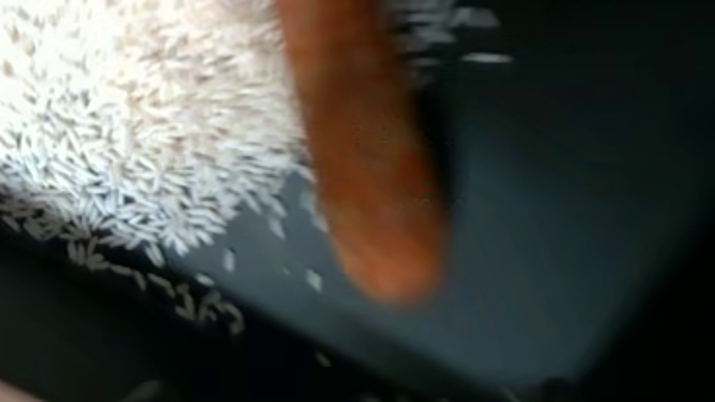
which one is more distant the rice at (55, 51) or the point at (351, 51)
The rice at (55, 51).
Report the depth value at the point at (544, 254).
16.3 centimetres.
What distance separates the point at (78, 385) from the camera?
15.1 centimetres.
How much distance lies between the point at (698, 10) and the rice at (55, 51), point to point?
15.1 centimetres.
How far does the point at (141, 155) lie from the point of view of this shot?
16.1 centimetres.
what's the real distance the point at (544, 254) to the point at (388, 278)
4.7 centimetres.
